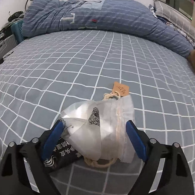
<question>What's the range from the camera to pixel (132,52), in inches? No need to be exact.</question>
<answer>~13 in.</answer>
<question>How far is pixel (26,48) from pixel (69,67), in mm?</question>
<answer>~450 mm.</answer>
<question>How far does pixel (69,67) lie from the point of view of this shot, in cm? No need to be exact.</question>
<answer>~23 cm.</answer>
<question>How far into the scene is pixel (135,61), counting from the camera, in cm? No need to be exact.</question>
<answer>~27 cm.</answer>
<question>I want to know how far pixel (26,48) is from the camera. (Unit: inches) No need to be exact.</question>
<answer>~15 in.</answer>
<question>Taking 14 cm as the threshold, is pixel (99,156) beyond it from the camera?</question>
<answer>No.</answer>
